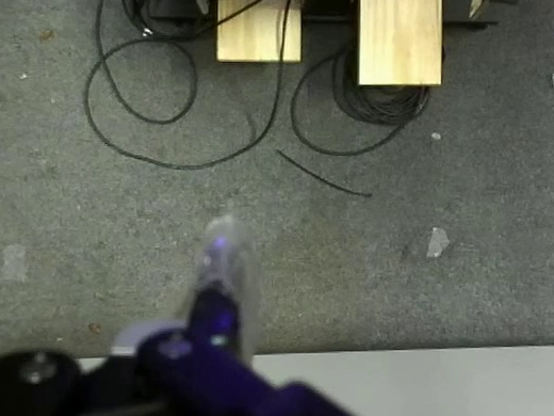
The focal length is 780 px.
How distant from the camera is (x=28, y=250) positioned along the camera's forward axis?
63.21 inches

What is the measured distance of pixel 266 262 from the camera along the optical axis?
63.94 inches

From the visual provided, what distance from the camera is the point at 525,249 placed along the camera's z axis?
1634 millimetres

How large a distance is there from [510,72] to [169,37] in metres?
0.707

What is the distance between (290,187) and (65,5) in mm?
583

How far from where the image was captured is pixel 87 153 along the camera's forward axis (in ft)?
5.252

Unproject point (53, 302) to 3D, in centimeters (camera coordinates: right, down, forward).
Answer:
(-45.7, 19.3, 161.1)

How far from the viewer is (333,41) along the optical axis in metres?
1.602

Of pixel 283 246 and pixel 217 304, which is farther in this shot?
pixel 283 246

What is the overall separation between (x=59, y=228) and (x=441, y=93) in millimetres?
835

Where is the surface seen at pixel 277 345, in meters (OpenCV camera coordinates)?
(0.001, 0.286, 1.630)

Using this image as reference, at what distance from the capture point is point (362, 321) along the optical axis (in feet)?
5.355

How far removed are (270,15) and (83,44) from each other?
38.9 centimetres

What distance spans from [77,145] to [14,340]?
42.0cm

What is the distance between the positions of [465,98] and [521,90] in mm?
120

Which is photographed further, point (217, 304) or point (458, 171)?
point (458, 171)

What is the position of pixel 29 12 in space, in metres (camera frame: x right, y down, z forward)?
(-0.498, -0.394, 1.586)

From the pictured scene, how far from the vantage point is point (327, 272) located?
5.338ft

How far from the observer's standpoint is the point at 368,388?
4.155 ft

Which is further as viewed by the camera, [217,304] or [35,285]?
[35,285]

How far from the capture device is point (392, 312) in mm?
1633
